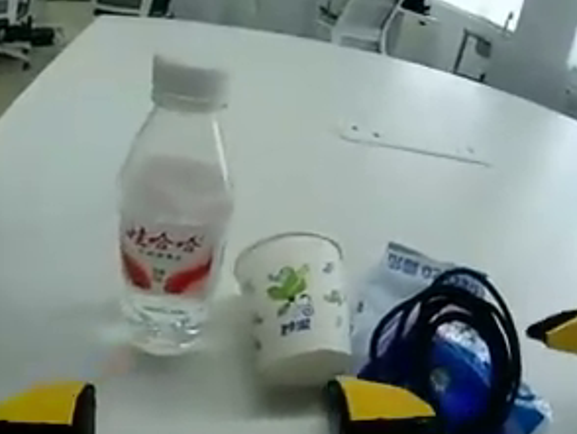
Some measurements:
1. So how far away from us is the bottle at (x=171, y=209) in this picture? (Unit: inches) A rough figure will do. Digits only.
7
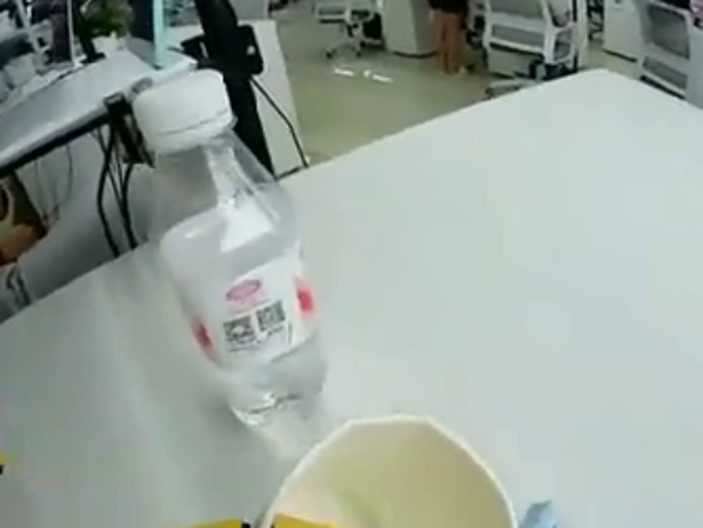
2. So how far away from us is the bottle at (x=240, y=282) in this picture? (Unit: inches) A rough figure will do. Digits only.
6
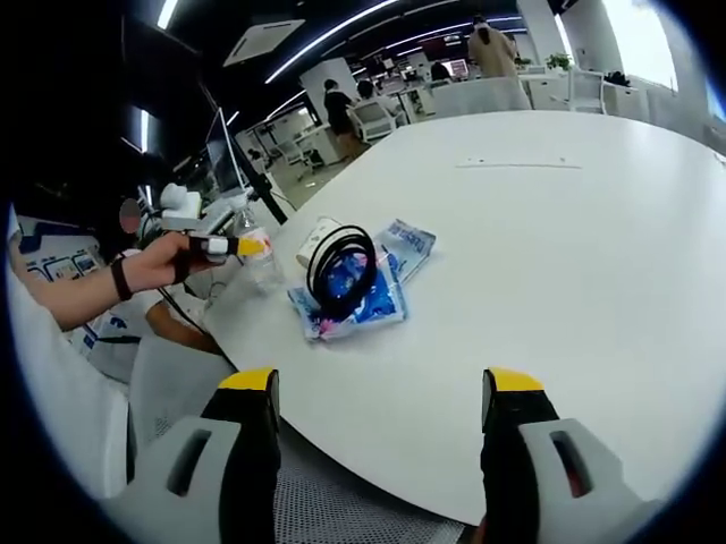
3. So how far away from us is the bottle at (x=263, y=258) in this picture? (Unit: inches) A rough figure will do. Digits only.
15
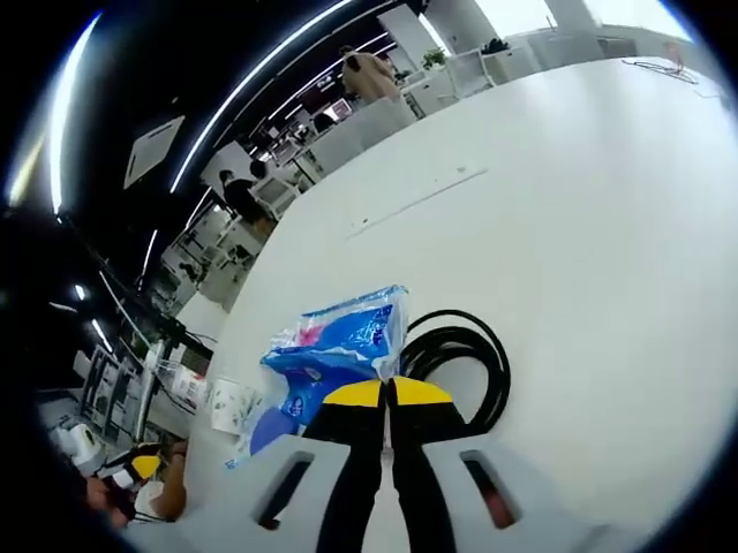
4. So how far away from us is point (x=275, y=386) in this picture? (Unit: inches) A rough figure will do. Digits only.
11
